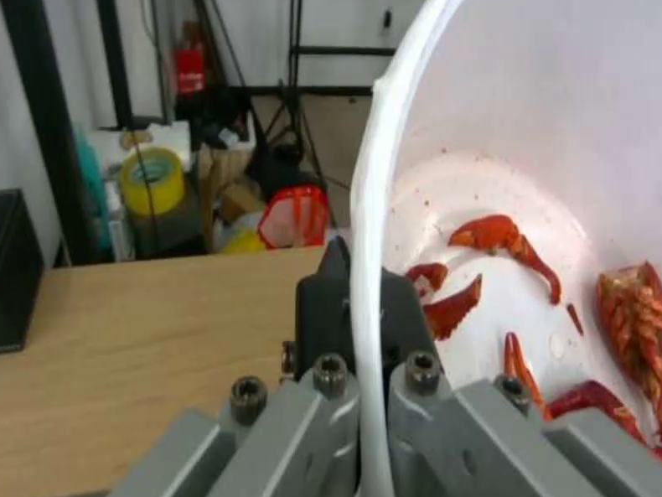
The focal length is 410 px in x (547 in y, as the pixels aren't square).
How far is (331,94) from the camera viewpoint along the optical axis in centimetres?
299.5

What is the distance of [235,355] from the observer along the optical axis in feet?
1.63

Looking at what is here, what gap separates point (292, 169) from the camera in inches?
78.67

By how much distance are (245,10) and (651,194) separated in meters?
2.82

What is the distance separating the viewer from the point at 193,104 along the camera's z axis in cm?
216.1

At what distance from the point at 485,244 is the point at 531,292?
31 millimetres

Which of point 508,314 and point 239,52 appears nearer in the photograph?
point 508,314

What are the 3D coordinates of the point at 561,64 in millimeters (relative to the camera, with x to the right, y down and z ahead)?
(115, -69, 210)

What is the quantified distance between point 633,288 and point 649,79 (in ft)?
0.26

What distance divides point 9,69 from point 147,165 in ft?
0.88

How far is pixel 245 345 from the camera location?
50.9cm

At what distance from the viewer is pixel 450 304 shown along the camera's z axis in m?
0.21

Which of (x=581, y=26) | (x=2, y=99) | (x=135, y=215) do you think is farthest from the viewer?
(x=135, y=215)

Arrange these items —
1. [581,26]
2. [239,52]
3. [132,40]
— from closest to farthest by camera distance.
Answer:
[581,26]
[132,40]
[239,52]

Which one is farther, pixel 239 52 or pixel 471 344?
pixel 239 52

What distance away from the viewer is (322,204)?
1.57 m

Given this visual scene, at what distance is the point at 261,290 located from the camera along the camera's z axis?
574 millimetres

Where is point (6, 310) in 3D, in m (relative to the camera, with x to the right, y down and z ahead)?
(-0.364, 0.052, 0.432)

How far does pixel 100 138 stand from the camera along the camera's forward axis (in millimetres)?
978

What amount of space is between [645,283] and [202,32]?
2.71 metres

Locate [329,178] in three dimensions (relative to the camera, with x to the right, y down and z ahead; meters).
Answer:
(-0.009, -0.295, 2.306)

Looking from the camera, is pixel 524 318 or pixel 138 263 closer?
pixel 524 318

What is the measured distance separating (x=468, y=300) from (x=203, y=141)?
6.209 ft
